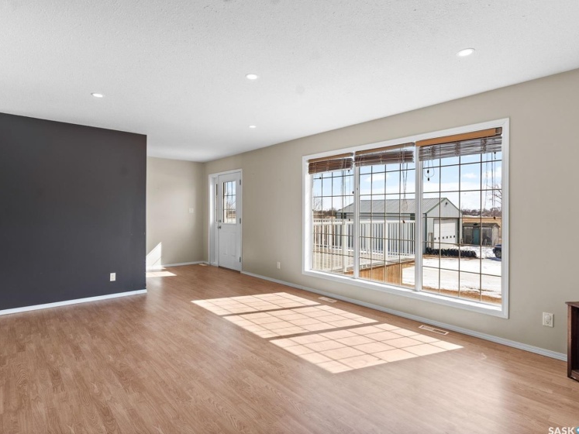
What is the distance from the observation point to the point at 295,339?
11.3 feet

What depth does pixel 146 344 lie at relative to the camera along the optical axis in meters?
3.29

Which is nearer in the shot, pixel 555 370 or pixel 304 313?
pixel 555 370

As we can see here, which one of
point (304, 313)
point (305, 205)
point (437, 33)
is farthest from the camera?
point (305, 205)

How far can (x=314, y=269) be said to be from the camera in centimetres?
562

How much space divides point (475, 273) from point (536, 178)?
117 centimetres

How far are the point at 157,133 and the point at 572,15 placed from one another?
5.04m

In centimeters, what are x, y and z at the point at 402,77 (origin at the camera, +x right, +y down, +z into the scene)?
(105, -129, 314)

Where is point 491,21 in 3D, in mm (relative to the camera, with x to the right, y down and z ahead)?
(1317, -1281, 2228)

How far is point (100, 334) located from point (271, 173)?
3.85 meters

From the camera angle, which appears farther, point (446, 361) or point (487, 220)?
point (487, 220)

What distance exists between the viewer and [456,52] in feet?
8.69

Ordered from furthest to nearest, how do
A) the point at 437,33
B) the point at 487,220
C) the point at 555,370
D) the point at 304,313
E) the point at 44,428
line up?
the point at 304,313, the point at 487,220, the point at 555,370, the point at 437,33, the point at 44,428

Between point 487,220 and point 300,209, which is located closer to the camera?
point 487,220

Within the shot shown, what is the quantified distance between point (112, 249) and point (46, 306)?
1114mm

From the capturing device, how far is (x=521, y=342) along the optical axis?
3.26 meters

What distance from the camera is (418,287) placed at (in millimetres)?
4181

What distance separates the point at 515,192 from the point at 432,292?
146 centimetres

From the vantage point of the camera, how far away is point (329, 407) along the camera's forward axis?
7.36ft

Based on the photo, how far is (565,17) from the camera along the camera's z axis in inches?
86.1

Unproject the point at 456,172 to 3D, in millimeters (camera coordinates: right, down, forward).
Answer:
(1882, -504, 3844)

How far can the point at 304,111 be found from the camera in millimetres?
4196

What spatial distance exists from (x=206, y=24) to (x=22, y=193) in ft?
12.2
